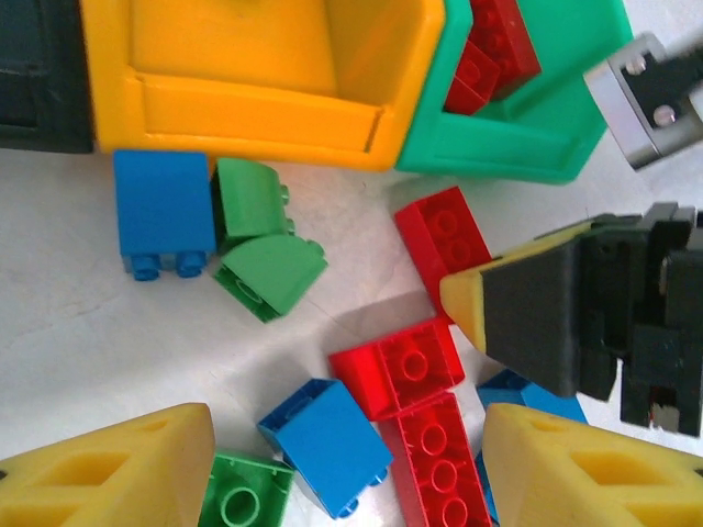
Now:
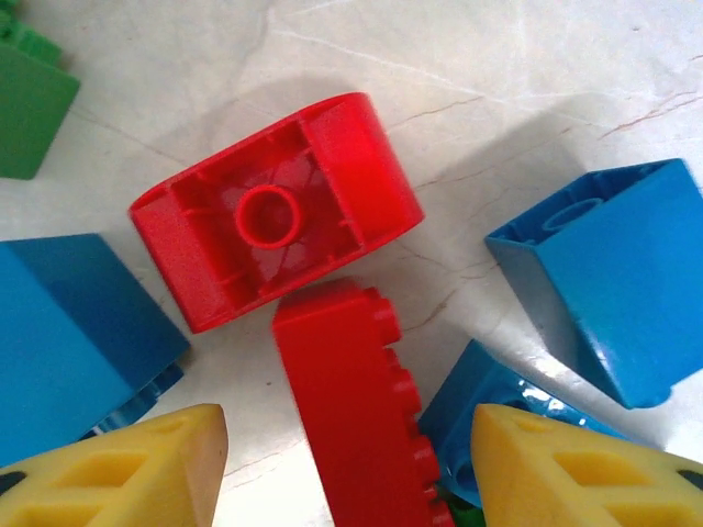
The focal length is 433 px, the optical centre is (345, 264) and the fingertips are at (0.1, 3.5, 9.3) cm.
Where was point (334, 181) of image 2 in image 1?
[445, 355]
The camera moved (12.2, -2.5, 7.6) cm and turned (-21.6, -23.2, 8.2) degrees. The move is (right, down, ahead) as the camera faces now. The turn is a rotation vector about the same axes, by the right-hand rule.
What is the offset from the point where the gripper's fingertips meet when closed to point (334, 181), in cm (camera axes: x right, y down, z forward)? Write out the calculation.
Match in image 1: (445, 355)
Lens distortion: small
Without the rotation = (445, 355) rotated by (21.6, 23.2, -8.2) degrees = (666, 156)
Parallax in x = 666 - 334 = 332 px
Pixels from centre = 666 - 345 = 321 px
Depth = (focal length * move right - pixels from centre * move ahead) / parallax = (433 * 12.2 - 321 * 7.6) / 332 = (5282.6 - 2439.6) / 332 = 2843 / 332 = 8.6 cm
Right of the camera = (x - centre x) * depth / focal length = (334 - 345) * 8.6 / 433 = -0.2 cm
Down from the camera = (y - centre y) * depth / focal length = (181 - 264) * 8.6 / 433 = -1.6 cm
Offset = (right, down, depth) - fingertips = (-0.2, -1.6, 8.6) - (0.1, 3.5, 9.3) = (-0.3, -5.1, -0.7) cm
If I closed now, would that point be between the fingertips? no
